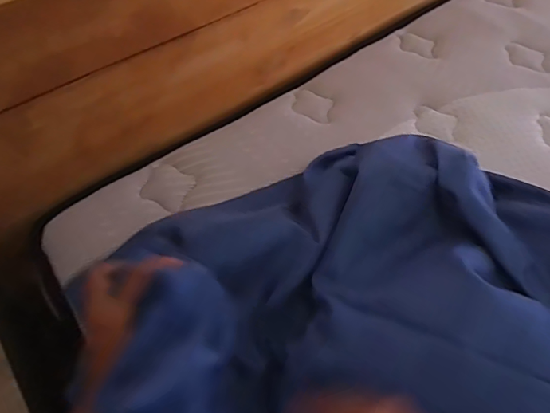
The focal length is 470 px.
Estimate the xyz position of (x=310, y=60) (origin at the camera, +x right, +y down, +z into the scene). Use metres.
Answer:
(0.066, -0.272, 0.825)

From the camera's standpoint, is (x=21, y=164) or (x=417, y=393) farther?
(x=21, y=164)

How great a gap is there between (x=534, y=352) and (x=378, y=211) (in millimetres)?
205

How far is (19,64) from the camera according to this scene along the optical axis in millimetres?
508

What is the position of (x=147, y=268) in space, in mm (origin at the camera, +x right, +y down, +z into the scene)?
(-121, 55, 460)

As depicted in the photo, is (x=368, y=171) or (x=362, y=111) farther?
(x=362, y=111)

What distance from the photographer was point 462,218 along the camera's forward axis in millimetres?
534

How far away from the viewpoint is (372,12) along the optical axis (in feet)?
2.754

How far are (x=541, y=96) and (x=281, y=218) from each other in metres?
0.536

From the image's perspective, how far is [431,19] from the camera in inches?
35.42

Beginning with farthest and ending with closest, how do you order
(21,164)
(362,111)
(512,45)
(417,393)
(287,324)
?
(512,45) > (362,111) > (21,164) > (287,324) > (417,393)

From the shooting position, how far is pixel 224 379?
0.491m

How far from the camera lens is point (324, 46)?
824mm

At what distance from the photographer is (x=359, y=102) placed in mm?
776

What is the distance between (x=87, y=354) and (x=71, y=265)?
13.5 centimetres

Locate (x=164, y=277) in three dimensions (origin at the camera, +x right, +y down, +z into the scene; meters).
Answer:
(-0.102, 0.062, 0.449)

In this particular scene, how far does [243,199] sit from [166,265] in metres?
0.204

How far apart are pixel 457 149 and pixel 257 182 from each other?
27.5 centimetres

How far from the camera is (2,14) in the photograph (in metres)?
0.454

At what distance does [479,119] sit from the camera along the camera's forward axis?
0.758 meters

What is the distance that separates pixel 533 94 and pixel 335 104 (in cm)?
35.0

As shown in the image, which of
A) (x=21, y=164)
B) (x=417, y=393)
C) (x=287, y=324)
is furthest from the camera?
(x=21, y=164)

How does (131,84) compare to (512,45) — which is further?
(512,45)
